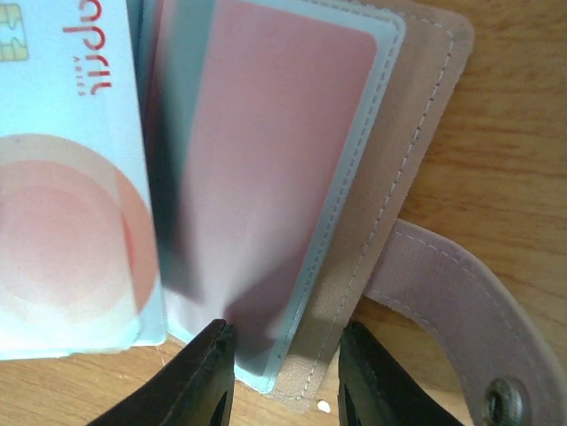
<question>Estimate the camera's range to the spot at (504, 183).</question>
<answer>2.9 inches</answer>
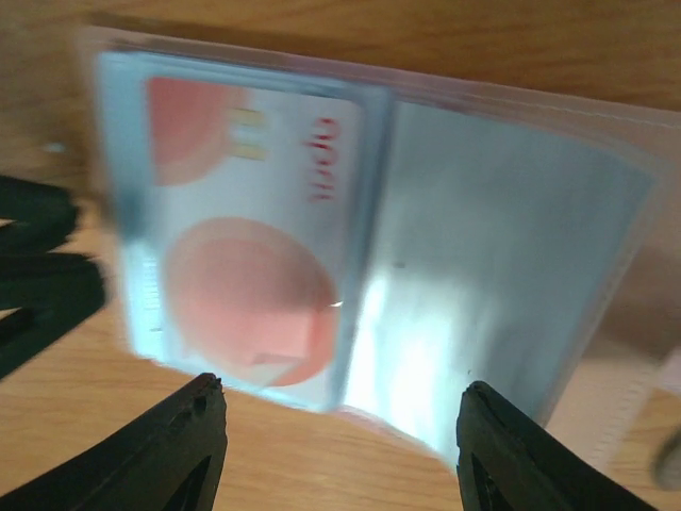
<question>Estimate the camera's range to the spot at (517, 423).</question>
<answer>2.8 inches</answer>
